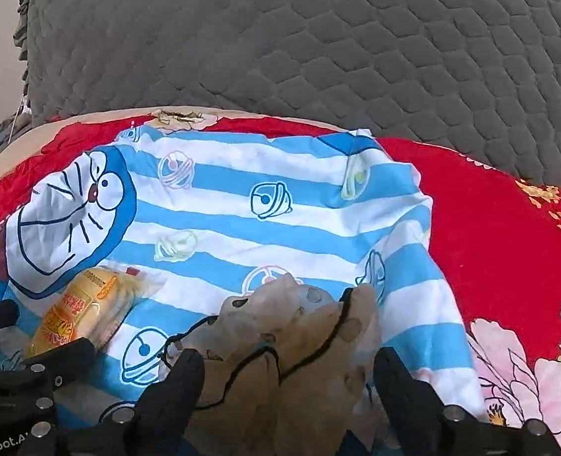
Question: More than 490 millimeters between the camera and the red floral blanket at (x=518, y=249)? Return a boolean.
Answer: false

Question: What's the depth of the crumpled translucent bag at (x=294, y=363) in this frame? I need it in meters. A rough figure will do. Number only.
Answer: 0.10

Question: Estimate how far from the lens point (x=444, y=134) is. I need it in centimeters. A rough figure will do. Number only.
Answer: 41

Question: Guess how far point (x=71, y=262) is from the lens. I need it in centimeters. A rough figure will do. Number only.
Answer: 21

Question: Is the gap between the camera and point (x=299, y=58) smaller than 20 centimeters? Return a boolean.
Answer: false

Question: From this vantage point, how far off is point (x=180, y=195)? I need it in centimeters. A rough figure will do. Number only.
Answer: 25

